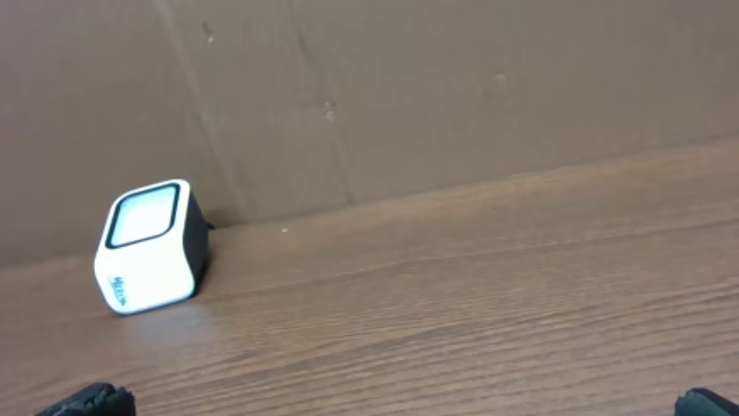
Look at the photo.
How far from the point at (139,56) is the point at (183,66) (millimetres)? Straight line: 51 millimetres.
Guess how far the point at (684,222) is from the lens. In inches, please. The depth is 17.3 inches.
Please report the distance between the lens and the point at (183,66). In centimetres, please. Somewhere near 62.8 centimetres.
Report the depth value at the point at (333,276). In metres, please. Maybe 0.523 metres.
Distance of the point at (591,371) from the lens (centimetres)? About 32.7 centimetres.
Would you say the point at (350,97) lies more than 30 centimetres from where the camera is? yes
